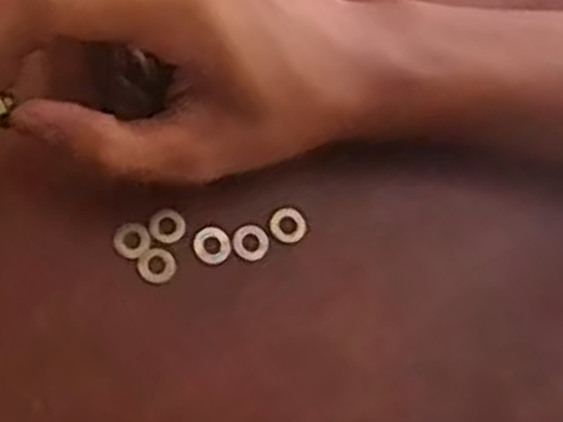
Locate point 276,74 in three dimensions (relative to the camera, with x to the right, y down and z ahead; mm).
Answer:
(-2, -44, 297)

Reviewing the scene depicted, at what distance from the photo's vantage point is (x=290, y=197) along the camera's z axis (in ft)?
1.15

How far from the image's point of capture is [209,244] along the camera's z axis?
0.34 metres

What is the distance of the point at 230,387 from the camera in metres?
0.33

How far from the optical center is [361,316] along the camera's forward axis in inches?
13.79

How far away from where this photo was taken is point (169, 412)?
1.063ft

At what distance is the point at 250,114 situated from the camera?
0.972ft

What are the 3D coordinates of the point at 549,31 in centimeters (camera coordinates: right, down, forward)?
(9.0, -6.3, 34.1)

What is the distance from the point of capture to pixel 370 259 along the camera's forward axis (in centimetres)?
35.5

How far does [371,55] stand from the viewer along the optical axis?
0.32m

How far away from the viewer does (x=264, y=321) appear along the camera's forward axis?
340 mm
